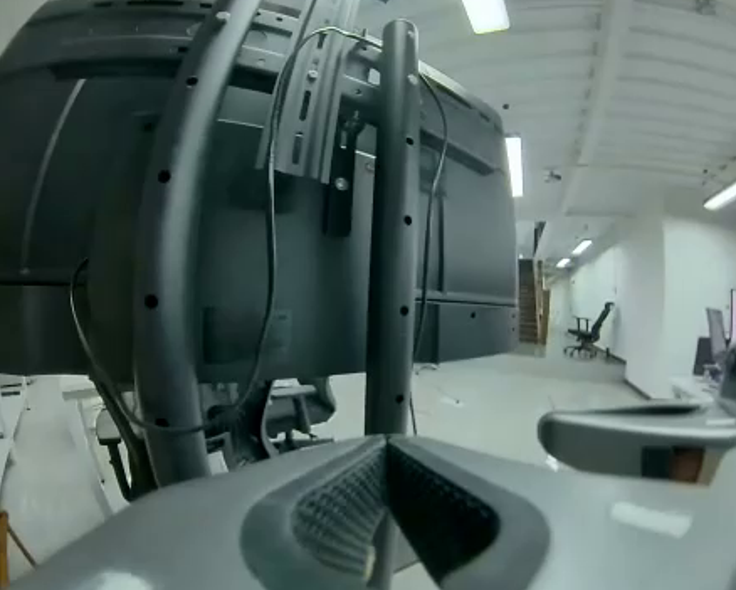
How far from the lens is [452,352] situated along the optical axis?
415mm

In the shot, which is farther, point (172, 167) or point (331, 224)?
point (331, 224)

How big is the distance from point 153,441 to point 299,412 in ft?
3.740

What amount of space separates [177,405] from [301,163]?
0.252m

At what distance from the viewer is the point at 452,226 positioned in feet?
1.466

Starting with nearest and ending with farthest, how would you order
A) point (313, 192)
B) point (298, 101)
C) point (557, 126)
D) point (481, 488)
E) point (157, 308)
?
point (481, 488) → point (157, 308) → point (298, 101) → point (313, 192) → point (557, 126)

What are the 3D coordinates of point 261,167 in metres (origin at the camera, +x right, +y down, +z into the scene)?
(-0.110, -0.133, 0.238)

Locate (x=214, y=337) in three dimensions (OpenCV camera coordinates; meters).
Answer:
(-0.164, 0.043, 0.244)

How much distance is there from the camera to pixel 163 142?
0.154m

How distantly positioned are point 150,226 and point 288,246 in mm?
150

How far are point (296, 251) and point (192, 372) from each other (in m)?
0.171

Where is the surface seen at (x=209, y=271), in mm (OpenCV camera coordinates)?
(-169, -27, 247)

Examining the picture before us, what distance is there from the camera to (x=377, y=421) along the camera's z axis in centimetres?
24.7

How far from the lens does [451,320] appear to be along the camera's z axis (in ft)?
1.372

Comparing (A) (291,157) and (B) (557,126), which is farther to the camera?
(B) (557,126)

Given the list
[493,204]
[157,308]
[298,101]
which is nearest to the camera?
[157,308]

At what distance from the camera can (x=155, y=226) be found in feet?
0.505

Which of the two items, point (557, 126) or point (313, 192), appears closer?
point (313, 192)

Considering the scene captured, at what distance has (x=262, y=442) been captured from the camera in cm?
72.3

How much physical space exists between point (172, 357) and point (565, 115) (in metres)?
2.957

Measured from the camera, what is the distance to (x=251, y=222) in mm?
269

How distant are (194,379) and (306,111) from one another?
0.288m

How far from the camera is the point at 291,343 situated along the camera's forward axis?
0.924ft
